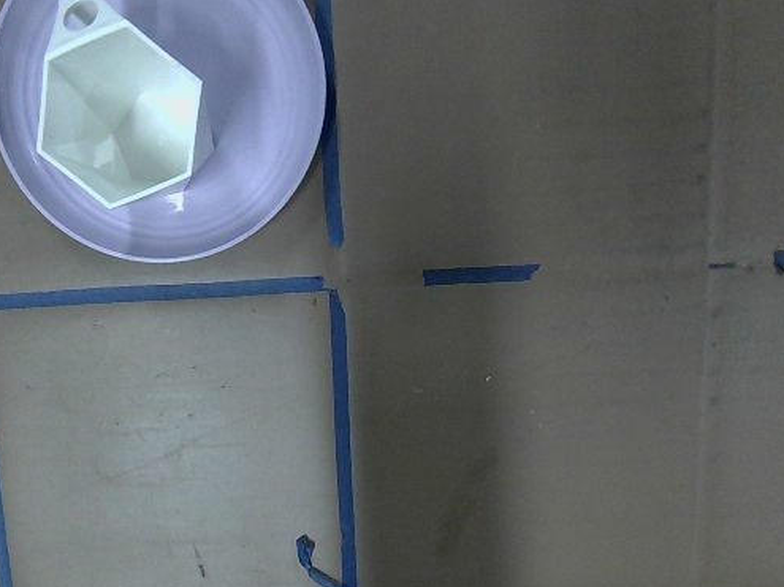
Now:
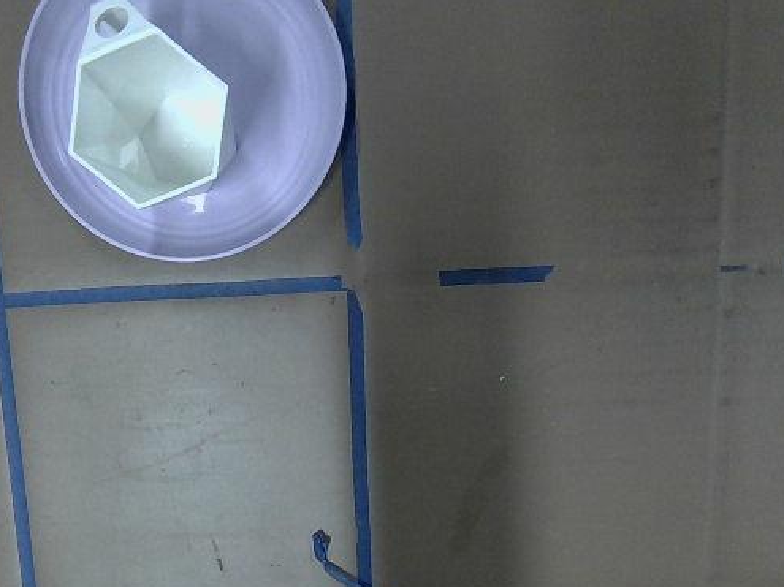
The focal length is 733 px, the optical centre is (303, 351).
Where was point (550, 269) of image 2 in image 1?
[536, 268]
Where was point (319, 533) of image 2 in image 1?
[302, 539]
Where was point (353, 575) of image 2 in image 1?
[338, 580]
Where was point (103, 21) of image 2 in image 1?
[72, 14]
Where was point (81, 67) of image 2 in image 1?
[48, 62]
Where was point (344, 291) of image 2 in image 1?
[326, 292]
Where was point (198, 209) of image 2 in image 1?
[177, 209]
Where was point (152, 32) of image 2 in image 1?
[123, 25]
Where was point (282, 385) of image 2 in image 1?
[264, 388]
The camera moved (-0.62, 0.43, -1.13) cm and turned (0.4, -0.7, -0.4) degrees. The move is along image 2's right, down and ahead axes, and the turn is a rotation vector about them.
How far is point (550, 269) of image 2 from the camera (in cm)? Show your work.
In image 1: (536, 268)
Lens distortion: small
With the camera's turn undone = (536, 268) rotated by (-0.4, 0.7, 0.4) degrees = (546, 275)
Disparity in y = 275 − 269 = 6 px, too small to triangulate
Depth ≈ 47.9 cm
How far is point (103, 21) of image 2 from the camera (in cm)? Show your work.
In image 1: (72, 14)
Lens distortion: small
With the camera's turn undone = (72, 14) rotated by (-0.4, 0.7, 0.4) degrees = (85, 20)
Disparity in x = 85 − 103 = -18 px
Pixels from centre = 85 − 303 = -218 px
Depth = (focal length × move right − pixels from centre × move ahead) / disparity = (733 × (-0.62) − (-218) × (-1.13)) / (-18) = (-454.46 − 246.34) / (-18) = -700.8 / (-18) = 38.9 cm
